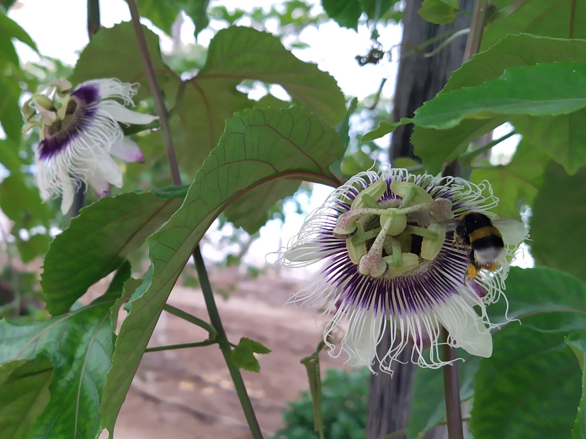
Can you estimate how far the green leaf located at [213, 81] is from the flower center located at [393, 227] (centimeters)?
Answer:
15.2 centimeters
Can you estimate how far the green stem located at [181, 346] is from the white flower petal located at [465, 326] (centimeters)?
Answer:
9.8 centimeters
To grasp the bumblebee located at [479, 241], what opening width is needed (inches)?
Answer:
0.4 inches
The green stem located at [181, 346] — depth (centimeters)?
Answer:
27.6 centimeters
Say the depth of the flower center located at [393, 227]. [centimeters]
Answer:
23.2 centimeters
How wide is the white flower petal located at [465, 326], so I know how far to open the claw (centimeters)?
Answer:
1.0 centimeters
